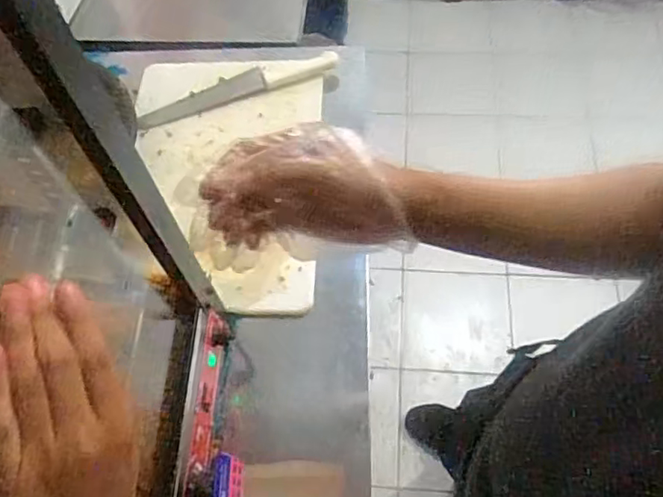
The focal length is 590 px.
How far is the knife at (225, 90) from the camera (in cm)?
93.4
